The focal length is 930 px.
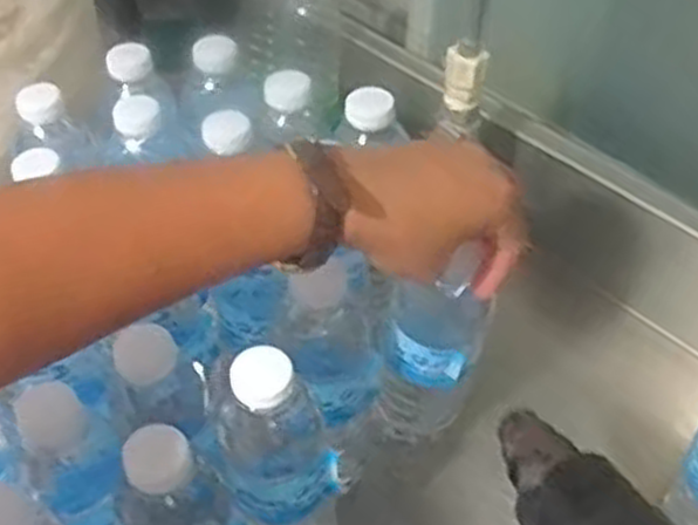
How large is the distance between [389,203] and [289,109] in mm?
232

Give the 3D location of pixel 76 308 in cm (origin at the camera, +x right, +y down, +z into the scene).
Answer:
(-10.2, 1.7, 33.9)

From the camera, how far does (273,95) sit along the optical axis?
0.618m

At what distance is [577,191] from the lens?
77.2cm

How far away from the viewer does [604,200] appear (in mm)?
760

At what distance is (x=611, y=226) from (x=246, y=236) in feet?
1.491

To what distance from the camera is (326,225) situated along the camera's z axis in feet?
1.313

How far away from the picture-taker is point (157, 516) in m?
0.470

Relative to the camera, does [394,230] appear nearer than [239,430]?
Yes

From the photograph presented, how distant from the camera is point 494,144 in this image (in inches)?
29.77

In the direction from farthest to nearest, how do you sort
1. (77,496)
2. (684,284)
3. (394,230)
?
(684,284)
(77,496)
(394,230)

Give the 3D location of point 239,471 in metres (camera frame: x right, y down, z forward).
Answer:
(-0.060, 0.114, 0.504)

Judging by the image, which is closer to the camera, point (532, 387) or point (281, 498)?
point (281, 498)

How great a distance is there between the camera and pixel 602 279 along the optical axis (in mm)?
769

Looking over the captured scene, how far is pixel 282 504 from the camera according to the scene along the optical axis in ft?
1.655

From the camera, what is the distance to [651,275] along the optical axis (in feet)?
2.441

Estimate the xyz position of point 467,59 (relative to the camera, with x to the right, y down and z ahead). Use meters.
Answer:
(0.078, -0.136, 0.632)

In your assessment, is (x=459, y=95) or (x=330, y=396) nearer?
(x=330, y=396)

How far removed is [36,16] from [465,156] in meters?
0.414

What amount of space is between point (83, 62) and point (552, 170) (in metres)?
0.393

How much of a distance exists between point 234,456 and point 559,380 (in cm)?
29.0

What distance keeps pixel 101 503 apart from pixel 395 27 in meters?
0.649

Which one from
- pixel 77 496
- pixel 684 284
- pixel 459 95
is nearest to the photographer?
pixel 77 496
